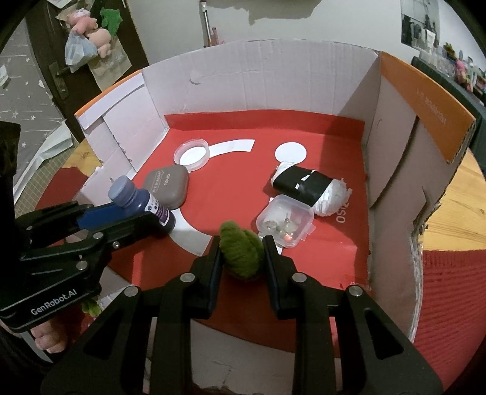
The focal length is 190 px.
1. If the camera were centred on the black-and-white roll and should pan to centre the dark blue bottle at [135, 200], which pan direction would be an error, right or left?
Right.
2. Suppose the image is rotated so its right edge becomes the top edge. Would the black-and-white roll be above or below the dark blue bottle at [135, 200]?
Above.
